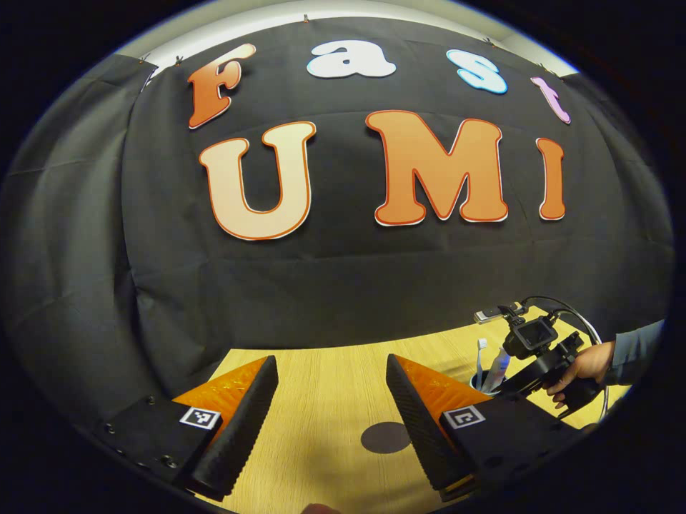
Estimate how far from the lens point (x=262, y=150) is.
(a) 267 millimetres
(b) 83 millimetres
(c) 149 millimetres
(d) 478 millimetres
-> d
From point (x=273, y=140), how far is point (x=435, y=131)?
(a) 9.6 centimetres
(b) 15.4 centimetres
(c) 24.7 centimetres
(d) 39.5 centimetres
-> d
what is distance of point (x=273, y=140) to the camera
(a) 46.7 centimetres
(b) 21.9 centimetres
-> a
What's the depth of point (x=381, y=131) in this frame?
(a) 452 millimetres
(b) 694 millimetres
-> a
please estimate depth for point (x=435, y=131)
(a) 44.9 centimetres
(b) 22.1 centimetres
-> a
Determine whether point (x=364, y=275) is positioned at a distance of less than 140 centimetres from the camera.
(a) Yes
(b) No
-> a
